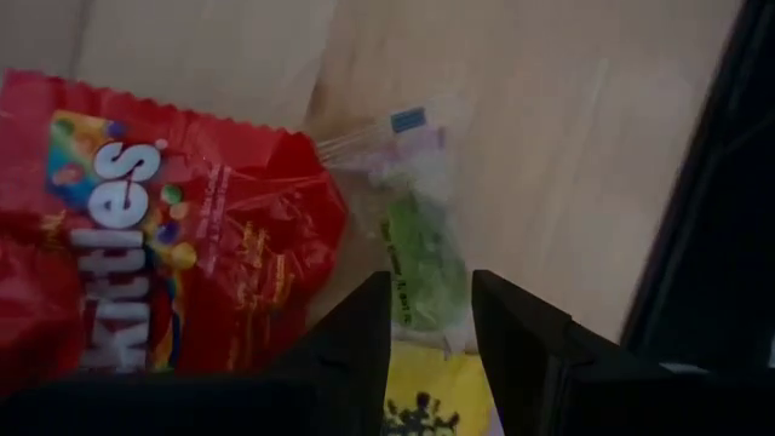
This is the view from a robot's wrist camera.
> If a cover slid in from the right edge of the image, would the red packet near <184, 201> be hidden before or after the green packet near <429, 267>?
after
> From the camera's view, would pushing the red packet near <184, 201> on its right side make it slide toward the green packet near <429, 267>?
no
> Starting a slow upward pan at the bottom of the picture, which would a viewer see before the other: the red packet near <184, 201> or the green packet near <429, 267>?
the green packet
